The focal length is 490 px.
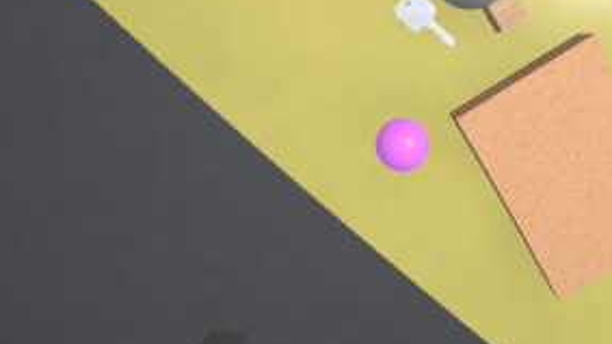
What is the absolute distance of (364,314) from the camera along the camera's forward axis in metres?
1.29

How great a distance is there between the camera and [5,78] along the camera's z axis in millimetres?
1255

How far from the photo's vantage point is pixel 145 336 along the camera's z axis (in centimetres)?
141.1

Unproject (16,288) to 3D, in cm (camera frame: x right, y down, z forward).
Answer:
(-99.0, 37.5, 144.5)

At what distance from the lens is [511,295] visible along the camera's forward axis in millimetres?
404

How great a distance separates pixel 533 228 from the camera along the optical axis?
0.35 metres

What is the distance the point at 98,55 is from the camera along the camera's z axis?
120.0cm

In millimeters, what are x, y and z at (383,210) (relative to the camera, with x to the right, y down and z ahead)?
(64, 32, 399)

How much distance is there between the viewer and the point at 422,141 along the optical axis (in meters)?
0.35

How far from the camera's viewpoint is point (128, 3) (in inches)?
15.04
